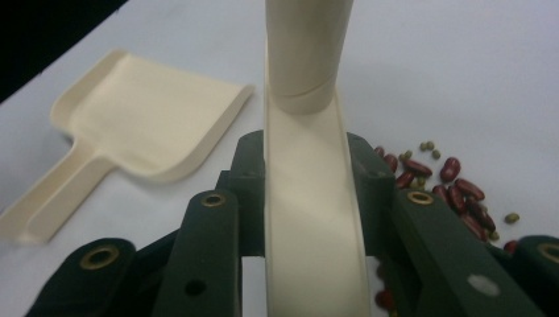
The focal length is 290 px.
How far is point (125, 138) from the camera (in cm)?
23.6
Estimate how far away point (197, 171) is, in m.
0.204
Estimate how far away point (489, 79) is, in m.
0.187
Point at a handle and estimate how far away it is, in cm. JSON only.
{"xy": [33, 218], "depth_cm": 18.7}
